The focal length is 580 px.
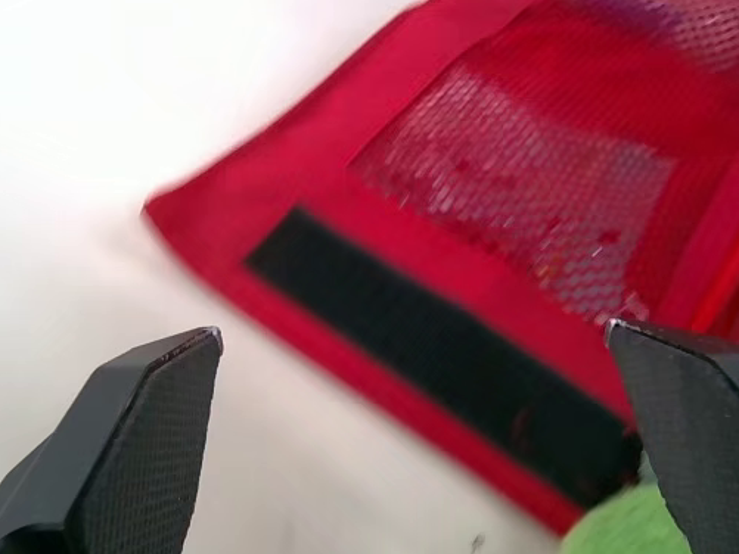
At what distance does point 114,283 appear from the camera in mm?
139

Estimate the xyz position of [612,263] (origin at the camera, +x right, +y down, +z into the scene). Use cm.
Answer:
(6.8, -0.4, 16.1)

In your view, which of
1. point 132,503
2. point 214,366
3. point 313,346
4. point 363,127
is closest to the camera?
point 132,503

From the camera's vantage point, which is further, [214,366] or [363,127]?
[363,127]

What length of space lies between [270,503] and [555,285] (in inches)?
3.62

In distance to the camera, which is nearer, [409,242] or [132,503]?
[132,503]

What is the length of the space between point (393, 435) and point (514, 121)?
0.114m

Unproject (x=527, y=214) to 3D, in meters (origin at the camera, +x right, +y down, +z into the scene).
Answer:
(0.046, -0.018, 0.169)

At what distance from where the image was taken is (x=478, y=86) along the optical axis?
0.658 feet

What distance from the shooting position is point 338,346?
5.61 inches

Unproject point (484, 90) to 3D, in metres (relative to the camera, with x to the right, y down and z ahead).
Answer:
(0.040, -0.064, 0.200)

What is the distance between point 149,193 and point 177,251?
0.021m

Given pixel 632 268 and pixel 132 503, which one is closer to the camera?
pixel 132 503

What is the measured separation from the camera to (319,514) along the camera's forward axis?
4.66 inches

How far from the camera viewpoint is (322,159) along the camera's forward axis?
0.176m

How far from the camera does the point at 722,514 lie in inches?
2.77

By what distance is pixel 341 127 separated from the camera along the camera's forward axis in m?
0.184

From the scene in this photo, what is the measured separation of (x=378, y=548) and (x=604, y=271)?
0.311 feet

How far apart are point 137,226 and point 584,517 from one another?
127 millimetres

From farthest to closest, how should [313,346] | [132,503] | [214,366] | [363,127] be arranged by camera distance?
1. [363,127]
2. [313,346]
3. [214,366]
4. [132,503]

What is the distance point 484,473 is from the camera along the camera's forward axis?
129 mm

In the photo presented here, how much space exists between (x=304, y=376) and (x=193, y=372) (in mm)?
50

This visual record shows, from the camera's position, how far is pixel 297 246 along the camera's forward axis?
15.7 cm
